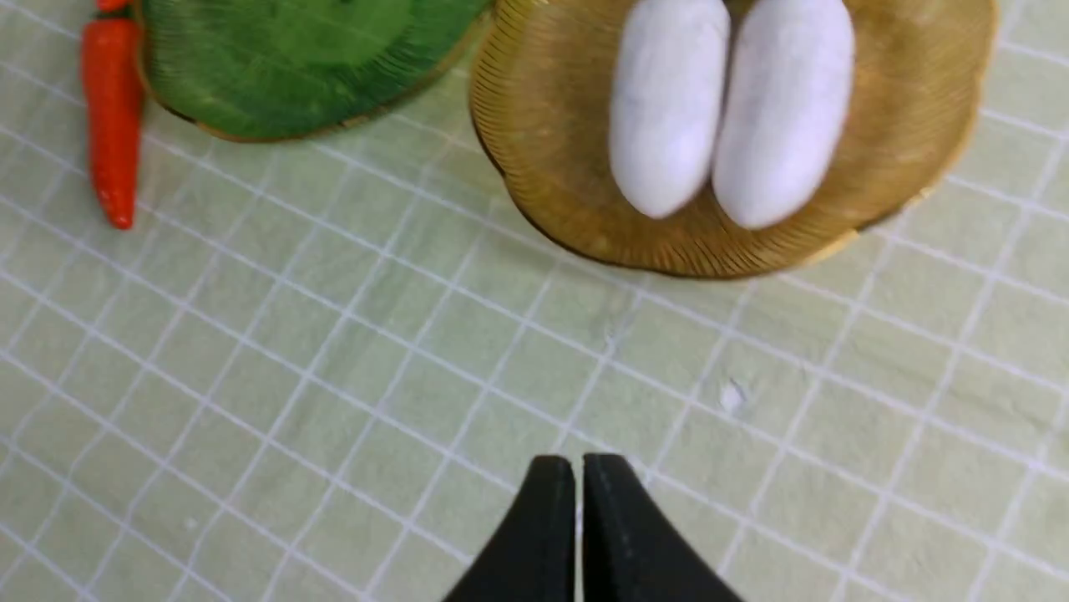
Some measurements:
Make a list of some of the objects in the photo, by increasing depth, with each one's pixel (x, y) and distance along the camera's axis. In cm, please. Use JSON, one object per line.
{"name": "white oblong vegetable", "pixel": [790, 84], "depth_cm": 34.7}
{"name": "white oblong vegetable", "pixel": [671, 66], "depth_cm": 36.3}
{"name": "brown bowl", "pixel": [542, 73], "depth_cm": 42.5}
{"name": "red chili pepper", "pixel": [114, 92], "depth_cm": 47.9}
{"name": "green leaf-shaped plate", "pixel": [250, 70], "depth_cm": 49.1}

